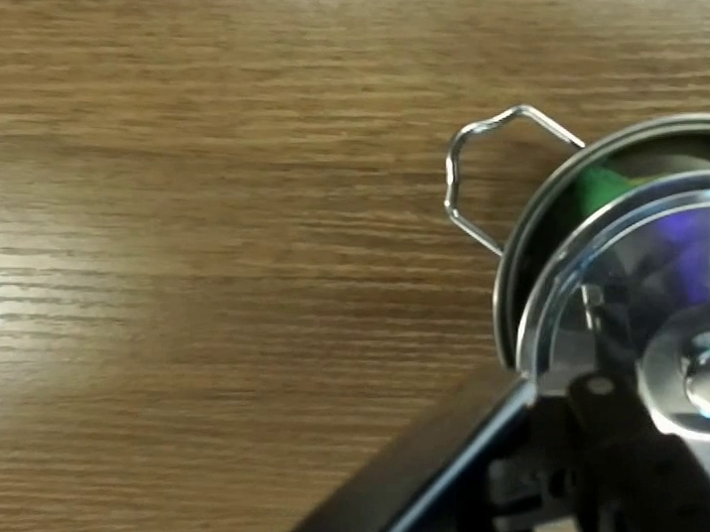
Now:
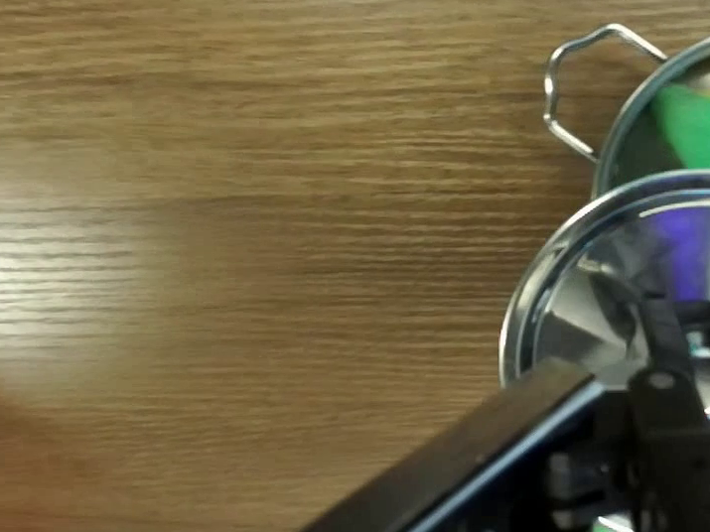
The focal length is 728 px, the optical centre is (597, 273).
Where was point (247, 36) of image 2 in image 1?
[122, 98]
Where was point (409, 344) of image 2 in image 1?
[298, 445]
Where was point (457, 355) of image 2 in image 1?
[349, 461]
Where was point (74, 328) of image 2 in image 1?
out of view
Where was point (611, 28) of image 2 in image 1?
[522, 108]
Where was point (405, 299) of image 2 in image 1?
[294, 394]
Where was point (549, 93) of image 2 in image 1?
[450, 177]
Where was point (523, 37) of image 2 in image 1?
[433, 112]
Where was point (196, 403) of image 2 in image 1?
[54, 502]
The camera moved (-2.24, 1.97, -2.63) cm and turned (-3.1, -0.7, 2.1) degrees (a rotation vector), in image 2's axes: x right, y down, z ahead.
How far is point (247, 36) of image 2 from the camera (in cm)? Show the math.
Match in image 1: (122, 98)
Lens distortion: small
Corrected for the turn = (122, 98) rotated by (3.1, 0.7, -2.1) degrees = (121, 75)
Shift in x = 121 - 247 = -126 px
Pixels from centre = 121 - 597 = -476 px
Depth = (focal length * move right - pixels from centre * move ahead) / shift = (728 * (-2.24) - (-476) * (-2.63)) / (-126) = (-1630.72 - 1251.88) / (-126) = -2882.6 / (-126) = 22.9 cm
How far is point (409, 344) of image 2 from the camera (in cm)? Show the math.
Match in image 1: (298, 445)
Lens distortion: small
Corrected for the turn = (298, 445) rotated by (3.1, 0.7, -2.1) degrees = (317, 414)
Shift in x = 317 - 409 = -92 px
Pixels from centre = 317 - 597 = -280 px
Depth = (focal length * move right - pixels from centre * move ahead) / shift = (728 * (-2.24) - (-280) * (-2.63)) / (-92) = (-1630.72 - 736.4) / (-92) = -2367.12 / (-92) = 25.7 cm
